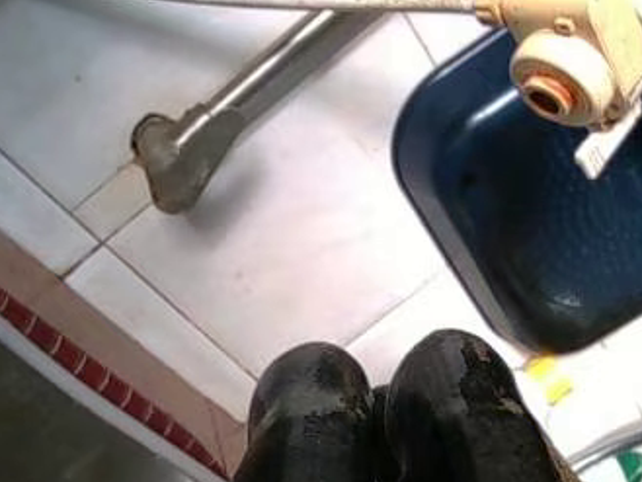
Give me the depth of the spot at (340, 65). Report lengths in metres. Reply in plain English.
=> In this image, the depth of the spot at (340, 65) is roughly 0.498 metres.
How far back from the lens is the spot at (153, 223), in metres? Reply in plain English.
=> From the viewpoint of this photo, the spot at (153, 223) is 0.511 metres away.
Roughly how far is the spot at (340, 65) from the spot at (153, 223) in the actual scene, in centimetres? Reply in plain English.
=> Taking depth into account, the spot at (340, 65) and the spot at (153, 223) are 15.6 centimetres apart.
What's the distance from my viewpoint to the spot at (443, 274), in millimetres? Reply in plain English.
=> The depth of the spot at (443, 274) is 604 millimetres.
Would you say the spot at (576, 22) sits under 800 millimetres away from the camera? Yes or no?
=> Yes.
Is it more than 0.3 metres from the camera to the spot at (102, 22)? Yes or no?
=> Yes.
